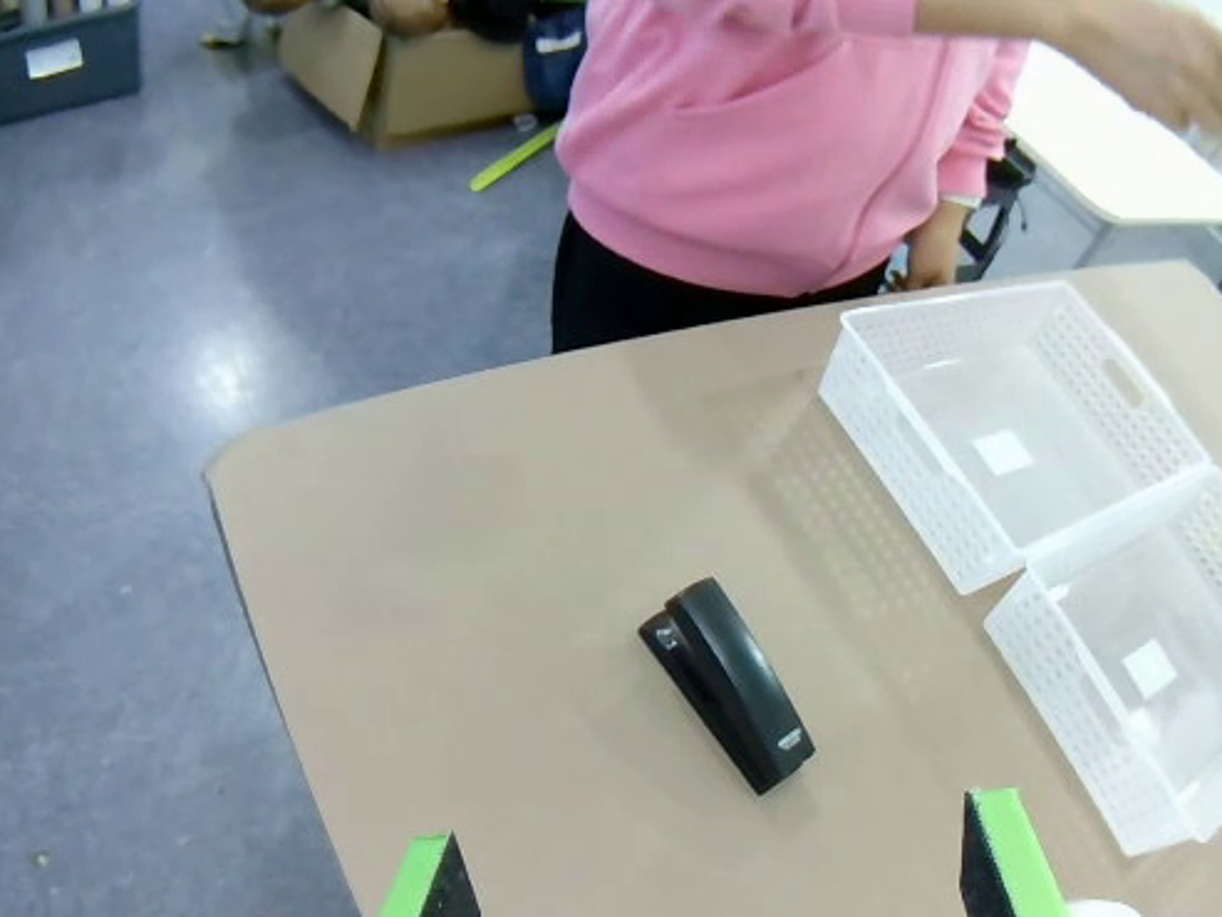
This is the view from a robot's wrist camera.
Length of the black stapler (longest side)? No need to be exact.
about 114 millimeters
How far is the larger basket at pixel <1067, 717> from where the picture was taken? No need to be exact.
about 539 millimeters
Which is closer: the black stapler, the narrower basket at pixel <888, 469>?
the black stapler
